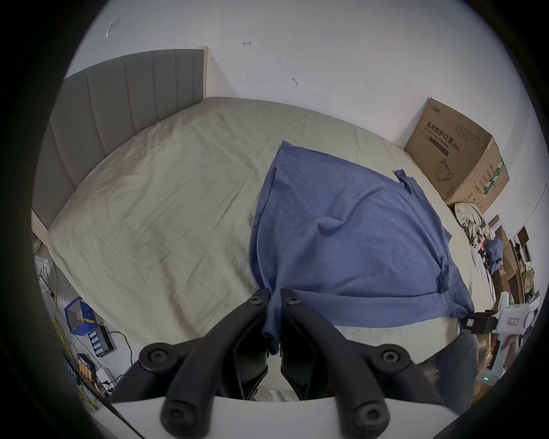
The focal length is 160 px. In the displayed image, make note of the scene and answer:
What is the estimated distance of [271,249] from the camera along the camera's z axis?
231 mm

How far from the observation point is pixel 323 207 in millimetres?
299

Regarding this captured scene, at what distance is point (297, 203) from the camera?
0.29 m

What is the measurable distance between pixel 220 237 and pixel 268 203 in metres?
0.10

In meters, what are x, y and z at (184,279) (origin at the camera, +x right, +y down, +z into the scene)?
(-0.119, 0.078, 0.182)

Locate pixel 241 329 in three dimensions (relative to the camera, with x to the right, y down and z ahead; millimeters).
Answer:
(-15, 50, 63)

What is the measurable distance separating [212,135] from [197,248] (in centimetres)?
37.5

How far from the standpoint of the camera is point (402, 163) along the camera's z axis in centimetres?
63.5

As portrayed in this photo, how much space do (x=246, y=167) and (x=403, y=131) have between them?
1222 mm

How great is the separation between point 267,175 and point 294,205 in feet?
0.32

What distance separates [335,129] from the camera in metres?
0.67

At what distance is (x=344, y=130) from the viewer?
2.289 feet

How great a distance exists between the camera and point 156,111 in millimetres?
483

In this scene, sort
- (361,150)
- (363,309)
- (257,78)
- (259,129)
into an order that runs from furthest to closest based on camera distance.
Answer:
(257,78)
(361,150)
(259,129)
(363,309)

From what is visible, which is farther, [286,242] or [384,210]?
[384,210]

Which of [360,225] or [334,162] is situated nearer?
[360,225]

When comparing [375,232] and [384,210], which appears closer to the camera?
[375,232]

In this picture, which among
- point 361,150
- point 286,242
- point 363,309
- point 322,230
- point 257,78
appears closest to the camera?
point 363,309

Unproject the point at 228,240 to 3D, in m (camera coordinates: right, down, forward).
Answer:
(-0.069, 0.030, 0.232)

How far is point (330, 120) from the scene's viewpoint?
2.550 ft

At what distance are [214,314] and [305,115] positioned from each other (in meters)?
0.90

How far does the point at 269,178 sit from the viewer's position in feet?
1.09

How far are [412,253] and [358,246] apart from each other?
0.16 m
